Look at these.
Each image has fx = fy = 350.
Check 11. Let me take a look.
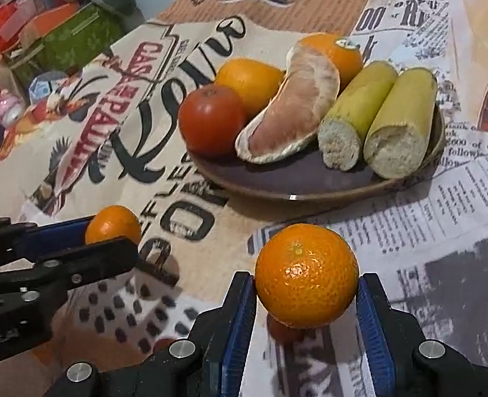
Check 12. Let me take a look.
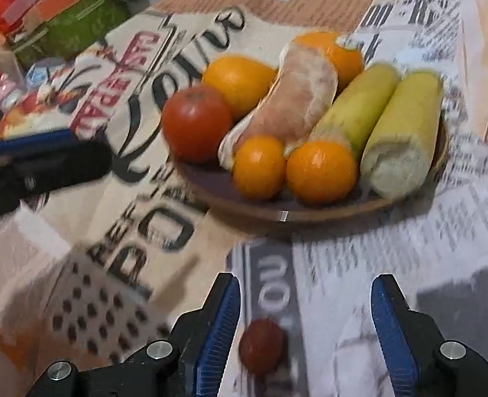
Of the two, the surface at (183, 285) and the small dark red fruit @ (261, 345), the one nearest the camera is the small dark red fruit @ (261, 345).
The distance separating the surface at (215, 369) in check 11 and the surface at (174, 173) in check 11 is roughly 22.0 centimetres.
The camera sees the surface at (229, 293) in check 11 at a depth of 10.6 centimetres.
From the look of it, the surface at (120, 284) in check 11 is 21.9 centimetres from the camera.
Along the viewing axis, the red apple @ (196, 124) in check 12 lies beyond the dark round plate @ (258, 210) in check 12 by 2.9 centimetres.
